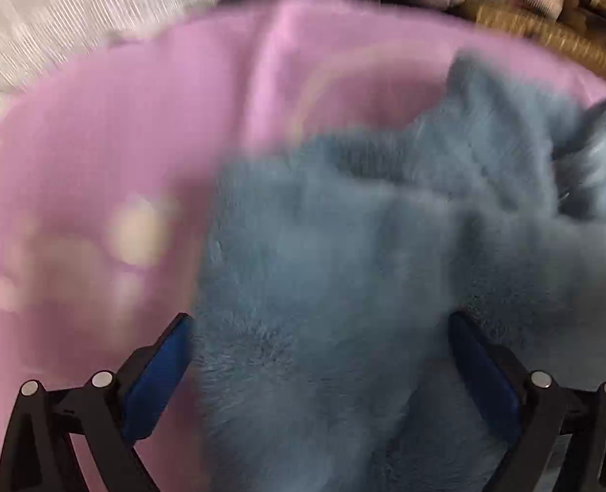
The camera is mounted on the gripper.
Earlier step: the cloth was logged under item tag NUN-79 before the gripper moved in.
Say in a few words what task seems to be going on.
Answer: Handling or folding soft cloth
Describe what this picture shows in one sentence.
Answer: Two black gripper jaws with blue inner pads are positioned at a fluffy blue-grey cloth lying on a pink patterned fabric.
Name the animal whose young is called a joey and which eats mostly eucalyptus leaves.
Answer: Koala
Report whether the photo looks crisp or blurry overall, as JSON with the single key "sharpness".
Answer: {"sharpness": "blurry"}
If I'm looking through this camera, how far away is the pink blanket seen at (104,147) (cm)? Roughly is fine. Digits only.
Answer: 14
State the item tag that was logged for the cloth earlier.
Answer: NUN-79
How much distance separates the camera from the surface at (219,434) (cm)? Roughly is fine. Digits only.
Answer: 7
